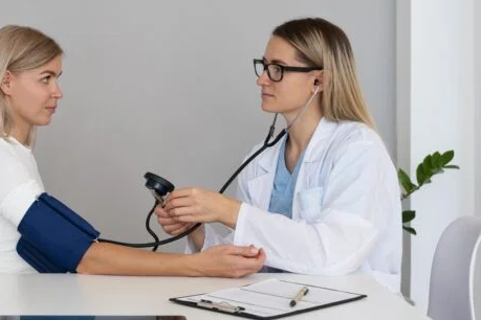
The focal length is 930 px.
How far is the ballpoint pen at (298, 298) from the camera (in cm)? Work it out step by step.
Edge pixels: (308, 287), (289, 306)
True span parallel to the image plane ≈ 5.7 cm
Span in pixels = √((308 − 289)² + (306 − 287)²) = 27 px
Distance = focal length × true span / span in pixels = 930 × 5.7 / 27 = 196.3 cm
